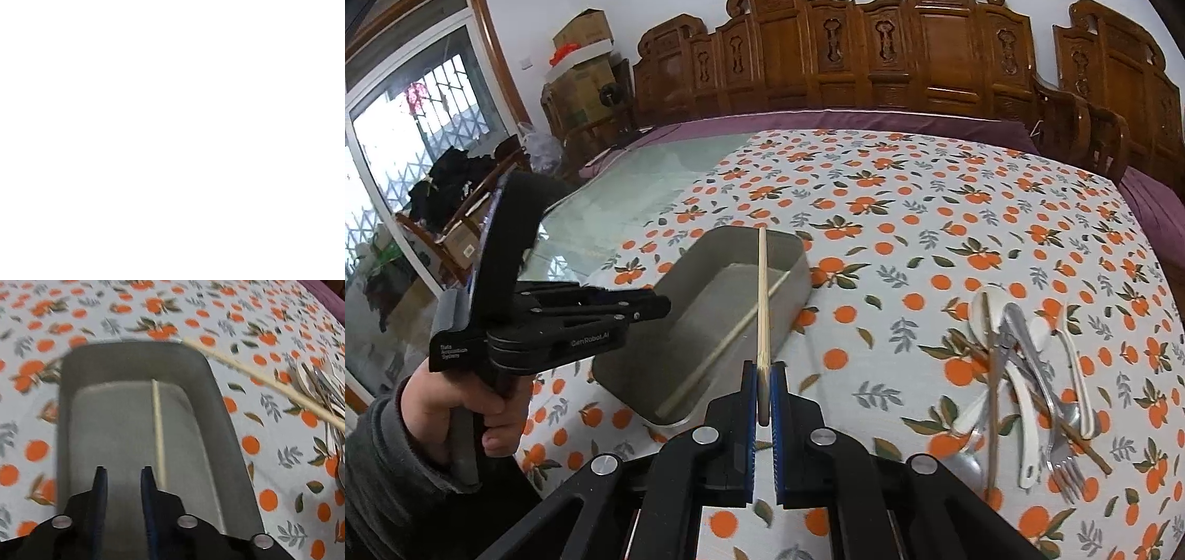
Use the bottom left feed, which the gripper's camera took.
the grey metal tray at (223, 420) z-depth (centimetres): 18.8
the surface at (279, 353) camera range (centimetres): 33.9
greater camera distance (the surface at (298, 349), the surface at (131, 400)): surface at (298, 349)
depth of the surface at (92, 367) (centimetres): 21.2
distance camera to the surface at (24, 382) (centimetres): 22.0
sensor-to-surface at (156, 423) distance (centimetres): 22.4
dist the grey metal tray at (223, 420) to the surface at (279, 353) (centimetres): 21.6
